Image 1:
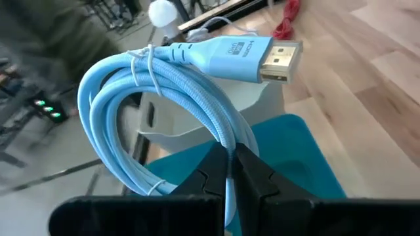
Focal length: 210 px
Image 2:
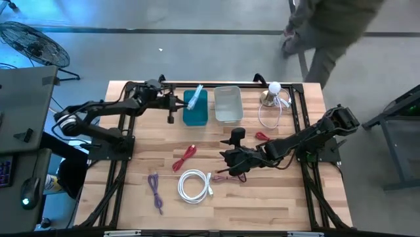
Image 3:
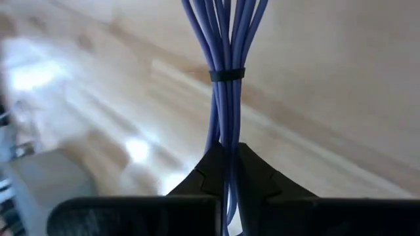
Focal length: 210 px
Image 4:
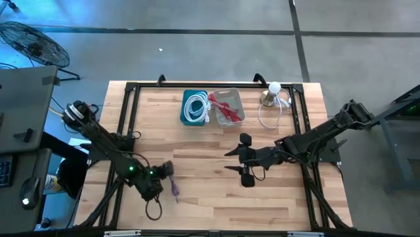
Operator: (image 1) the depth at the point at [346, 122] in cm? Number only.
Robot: 25.2
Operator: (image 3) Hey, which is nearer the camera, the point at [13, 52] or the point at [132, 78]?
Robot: point at [132, 78]
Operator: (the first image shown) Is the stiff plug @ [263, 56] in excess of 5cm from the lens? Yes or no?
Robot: Yes.
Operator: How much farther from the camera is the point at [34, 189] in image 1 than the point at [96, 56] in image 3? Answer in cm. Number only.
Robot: 194.2
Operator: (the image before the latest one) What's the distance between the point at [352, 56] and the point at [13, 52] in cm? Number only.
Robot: 55.3
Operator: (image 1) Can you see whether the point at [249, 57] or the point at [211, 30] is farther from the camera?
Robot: point at [211, 30]
